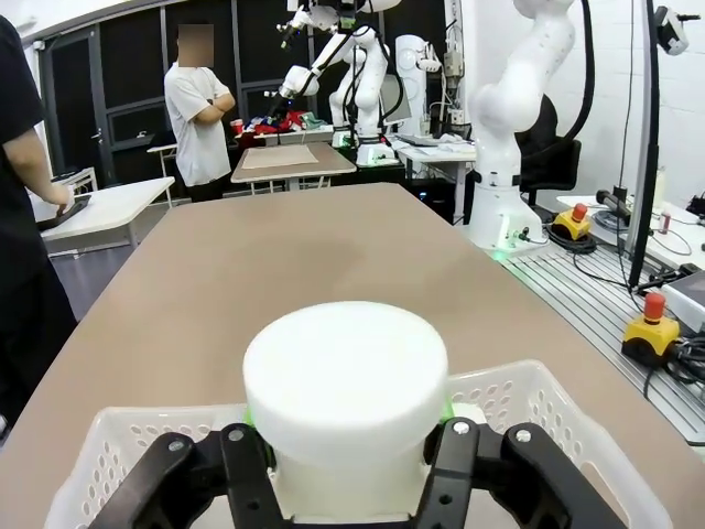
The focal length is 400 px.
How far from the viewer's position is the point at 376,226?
2.369ft

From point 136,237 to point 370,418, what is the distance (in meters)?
1.234

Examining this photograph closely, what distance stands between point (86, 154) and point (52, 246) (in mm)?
4404

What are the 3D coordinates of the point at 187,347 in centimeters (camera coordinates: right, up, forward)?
(-17.4, -8.1, 39.6)

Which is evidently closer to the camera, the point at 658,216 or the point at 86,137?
the point at 658,216

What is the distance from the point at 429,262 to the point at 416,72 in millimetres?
2770

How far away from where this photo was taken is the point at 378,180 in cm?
212.4

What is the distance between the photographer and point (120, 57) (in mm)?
3904

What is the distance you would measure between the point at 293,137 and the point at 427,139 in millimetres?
1908

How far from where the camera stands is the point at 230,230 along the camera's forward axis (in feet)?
2.442

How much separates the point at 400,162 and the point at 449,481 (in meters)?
2.014

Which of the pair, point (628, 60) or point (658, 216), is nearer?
point (658, 216)

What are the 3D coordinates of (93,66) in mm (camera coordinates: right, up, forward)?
(-3252, 2579, 3797)

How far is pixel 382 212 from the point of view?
31.69 inches

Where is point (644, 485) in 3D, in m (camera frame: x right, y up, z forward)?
(0.143, -0.104, 0.135)

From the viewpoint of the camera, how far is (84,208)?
1.094 metres

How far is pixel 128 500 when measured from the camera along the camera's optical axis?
2.93 inches

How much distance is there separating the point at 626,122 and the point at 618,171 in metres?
0.387

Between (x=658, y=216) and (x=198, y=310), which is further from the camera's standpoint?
(x=658, y=216)

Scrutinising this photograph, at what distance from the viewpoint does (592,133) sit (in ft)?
8.898

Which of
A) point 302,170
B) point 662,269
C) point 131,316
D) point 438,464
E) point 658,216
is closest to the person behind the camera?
point 438,464

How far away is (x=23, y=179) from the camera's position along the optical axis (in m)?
0.680

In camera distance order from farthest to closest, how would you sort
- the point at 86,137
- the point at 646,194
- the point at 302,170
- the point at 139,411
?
the point at 86,137, the point at 302,170, the point at 646,194, the point at 139,411
